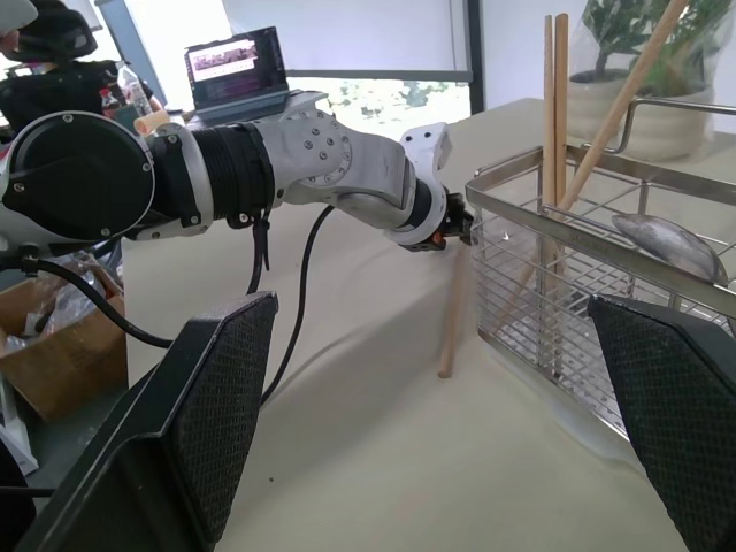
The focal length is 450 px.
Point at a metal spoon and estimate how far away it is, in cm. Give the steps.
Pixel: (667, 242)
Edges: (664, 260), (681, 226)
Apparent span = √((681 - 664)² + (260 - 226)²) = 38 px
True span ≈ 1.6 cm
Depth = focal length × true span / apparent span = 450 × 1.6 / 38 = 18.9 cm
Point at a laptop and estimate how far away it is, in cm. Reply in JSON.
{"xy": [236, 63], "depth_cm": 134.8}
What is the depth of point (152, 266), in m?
0.585
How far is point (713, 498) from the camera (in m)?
0.065
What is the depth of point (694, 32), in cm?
54.2
